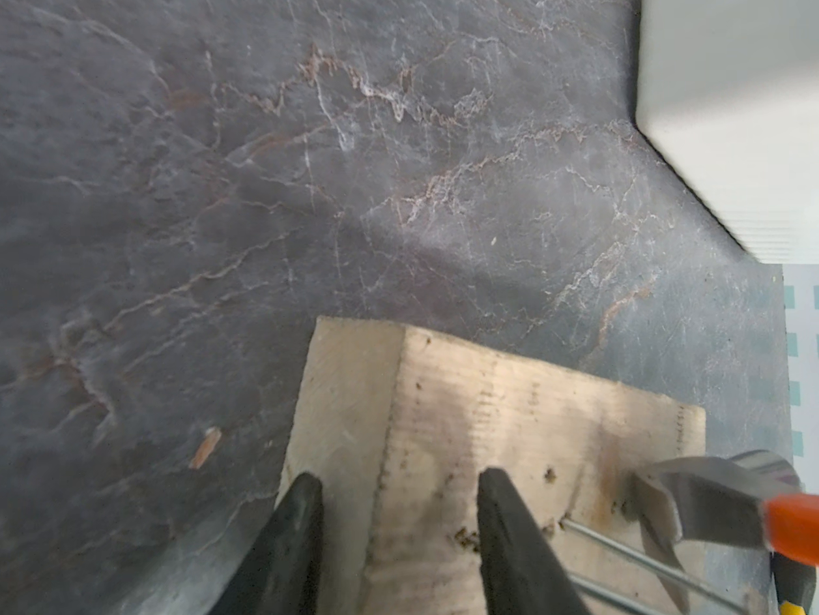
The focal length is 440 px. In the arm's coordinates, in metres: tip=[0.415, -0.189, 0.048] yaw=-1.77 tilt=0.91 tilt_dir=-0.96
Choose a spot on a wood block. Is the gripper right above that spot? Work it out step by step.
Wood block: at (421, 408)
Going straight down, the gripper lands at: (398, 499)
Error right in the image: about 0.000 m
Error up in the image: about 0.018 m
Image right, in the arm's axes = (cos(yaw), sin(yaw)) = (cos(-1.77), sin(-1.77)) = (-0.198, -0.980)
Image up, in the arm's axes = (-sin(yaw), cos(yaw)) = (0.980, -0.198)
Move = error right * image right + error up * image up = 0.000 * (-0.198, -0.980) + 0.018 * (0.980, -0.198) = (0.018, -0.004) m
New position = tip + move = (0.415, -0.189) + (0.018, -0.004) = (0.433, -0.193) m
Length of the move = sqrt(0.018^2 + (-0.004)^2) = 0.018 m
Lined up (within 0.02 m)? 0.018 < 0.02, so yes
